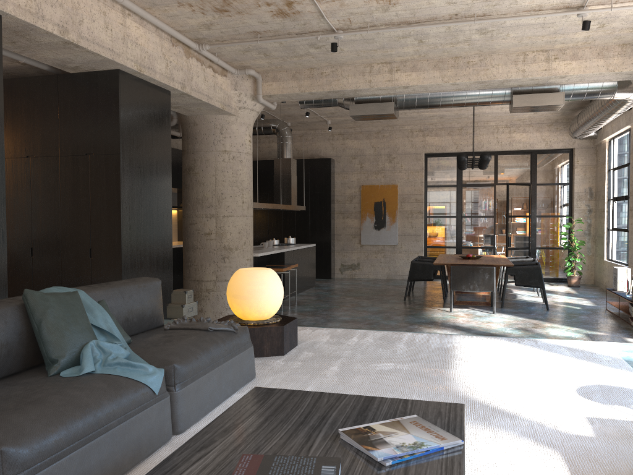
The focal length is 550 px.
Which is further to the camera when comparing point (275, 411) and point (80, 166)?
point (80, 166)

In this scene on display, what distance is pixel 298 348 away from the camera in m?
4.45

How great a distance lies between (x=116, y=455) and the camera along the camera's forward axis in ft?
7.21

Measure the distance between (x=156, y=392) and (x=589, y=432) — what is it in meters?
2.09

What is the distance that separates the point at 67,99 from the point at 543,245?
10.9m

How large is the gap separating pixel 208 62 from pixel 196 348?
5096mm

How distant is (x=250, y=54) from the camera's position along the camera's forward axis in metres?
7.14

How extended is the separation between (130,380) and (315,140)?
1216 cm

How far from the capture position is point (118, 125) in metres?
5.52

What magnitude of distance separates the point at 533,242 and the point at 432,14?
8.61 meters

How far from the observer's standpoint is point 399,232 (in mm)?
13640

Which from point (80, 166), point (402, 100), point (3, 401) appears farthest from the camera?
point (402, 100)

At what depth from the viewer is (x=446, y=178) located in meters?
13.5

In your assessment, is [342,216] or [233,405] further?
[342,216]

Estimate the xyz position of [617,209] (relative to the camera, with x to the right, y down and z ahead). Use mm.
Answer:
(5971, -545, 10861)

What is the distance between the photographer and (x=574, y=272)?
39.4 ft

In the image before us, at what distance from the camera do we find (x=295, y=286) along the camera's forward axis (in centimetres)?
992

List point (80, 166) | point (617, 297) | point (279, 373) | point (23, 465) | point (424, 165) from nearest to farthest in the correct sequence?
point (23, 465)
point (279, 373)
point (80, 166)
point (617, 297)
point (424, 165)

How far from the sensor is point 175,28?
20.3 ft

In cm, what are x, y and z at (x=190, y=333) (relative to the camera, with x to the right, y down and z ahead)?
(-74, 56, 319)

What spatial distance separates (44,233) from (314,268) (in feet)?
23.1

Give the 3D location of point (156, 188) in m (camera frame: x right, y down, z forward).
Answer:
(-1.81, -0.55, 6.17)

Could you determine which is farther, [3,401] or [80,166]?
[80,166]
